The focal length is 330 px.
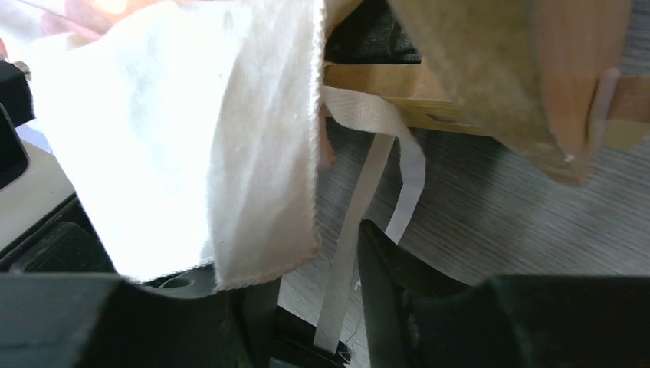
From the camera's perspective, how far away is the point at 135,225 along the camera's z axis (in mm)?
85

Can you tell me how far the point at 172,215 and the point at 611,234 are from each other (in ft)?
0.55

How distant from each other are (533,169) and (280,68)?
0.454ft

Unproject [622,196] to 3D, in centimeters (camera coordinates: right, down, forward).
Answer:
(12.2, 0.5, 13.5)

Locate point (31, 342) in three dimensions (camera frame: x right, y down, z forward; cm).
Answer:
(-2.7, 1.4, 3.0)

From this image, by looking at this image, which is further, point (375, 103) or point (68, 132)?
point (375, 103)

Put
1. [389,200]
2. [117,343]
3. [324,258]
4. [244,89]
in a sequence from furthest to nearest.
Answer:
1. [324,258]
2. [389,200]
3. [244,89]
4. [117,343]

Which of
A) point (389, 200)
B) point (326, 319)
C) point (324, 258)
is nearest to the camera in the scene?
point (326, 319)

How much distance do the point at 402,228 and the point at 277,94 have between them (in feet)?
0.47

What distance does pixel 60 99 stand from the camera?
0.08 m

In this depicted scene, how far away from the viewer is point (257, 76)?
0.07m

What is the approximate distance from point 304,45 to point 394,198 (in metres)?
0.14

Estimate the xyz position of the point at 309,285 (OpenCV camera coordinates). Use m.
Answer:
(-0.013, 0.071, 0.234)

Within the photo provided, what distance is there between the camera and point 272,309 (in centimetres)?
10.2

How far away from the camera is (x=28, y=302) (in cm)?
3.3

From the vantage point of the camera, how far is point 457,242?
0.17m

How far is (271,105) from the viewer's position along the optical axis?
0.07m

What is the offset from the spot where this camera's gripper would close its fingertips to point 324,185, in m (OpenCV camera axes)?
(0.001, -0.016, 0.080)

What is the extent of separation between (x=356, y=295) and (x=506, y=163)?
0.380ft

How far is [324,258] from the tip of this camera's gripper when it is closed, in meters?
0.09

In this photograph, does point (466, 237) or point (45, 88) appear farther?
point (466, 237)

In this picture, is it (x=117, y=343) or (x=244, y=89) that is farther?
(x=244, y=89)

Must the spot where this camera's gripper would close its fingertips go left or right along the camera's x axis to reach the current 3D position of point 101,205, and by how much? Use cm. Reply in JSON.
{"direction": "left", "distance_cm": 5.6}

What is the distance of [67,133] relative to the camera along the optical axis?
0.08 m

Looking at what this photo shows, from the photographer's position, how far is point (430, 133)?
0.610 ft

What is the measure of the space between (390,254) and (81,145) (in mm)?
87

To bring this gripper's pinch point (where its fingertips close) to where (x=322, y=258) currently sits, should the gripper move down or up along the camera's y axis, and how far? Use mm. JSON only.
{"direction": "down", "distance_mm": 34}
